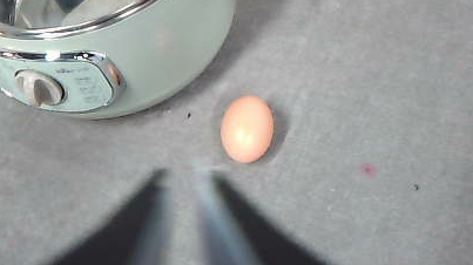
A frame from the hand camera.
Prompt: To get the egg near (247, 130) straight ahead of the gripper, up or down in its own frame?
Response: down

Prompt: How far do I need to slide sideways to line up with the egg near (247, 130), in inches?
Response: right by 1.7

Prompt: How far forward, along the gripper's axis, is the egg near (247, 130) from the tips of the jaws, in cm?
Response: 27.0

